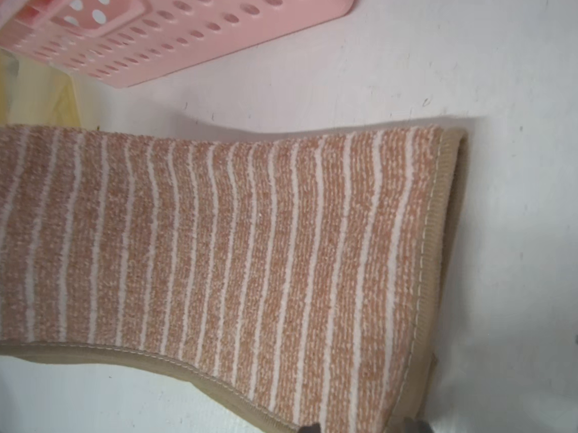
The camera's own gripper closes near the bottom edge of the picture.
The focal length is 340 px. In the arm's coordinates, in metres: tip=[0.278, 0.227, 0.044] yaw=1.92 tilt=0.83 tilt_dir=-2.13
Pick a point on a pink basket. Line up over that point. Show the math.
Pink basket: pixel (124, 2)
Spot straight below the gripper: (363, 408)
Offset right in the picture: about -0.094 m
Offset up in the picture: about 0.154 m
Picture right, in the arm's axes = (cos(yaw), sin(yaw)) = (cos(1.92), sin(1.92)) = (-0.342, 0.940)
Picture up, in the arm's axes = (-sin(yaw), cos(yaw)) = (-0.940, -0.342)
Move = offset right * picture right + offset up * picture up = -0.094 * (-0.342, 0.940) + 0.154 * (-0.940, -0.342) = (-0.113, -0.141) m
New position = tip + move = (0.278, 0.227) + (-0.113, -0.141) = (0.165, 0.086) m
Length of the move = sqrt((-0.113)^2 + (-0.141)^2) = 0.181 m
Lined up before moving (within 0.02 m)? 0.181 >= 0.02, so no
